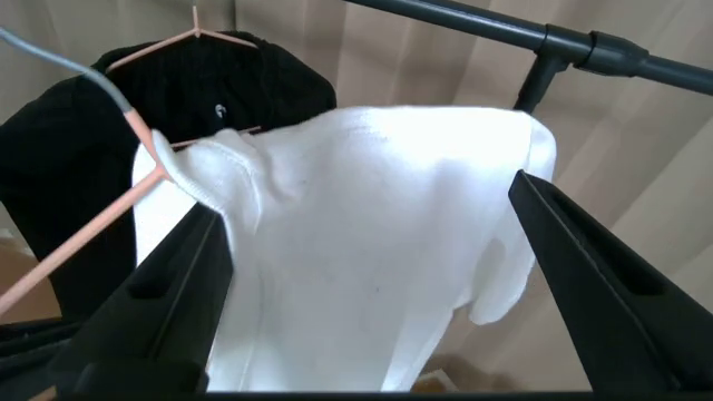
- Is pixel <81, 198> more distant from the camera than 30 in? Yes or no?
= no
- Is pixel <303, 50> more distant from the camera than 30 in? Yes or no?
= no
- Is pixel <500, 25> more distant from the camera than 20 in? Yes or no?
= no
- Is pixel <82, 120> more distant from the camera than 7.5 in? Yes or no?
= yes
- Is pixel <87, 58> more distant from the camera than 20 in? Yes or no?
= yes
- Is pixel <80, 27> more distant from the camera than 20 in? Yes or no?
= yes
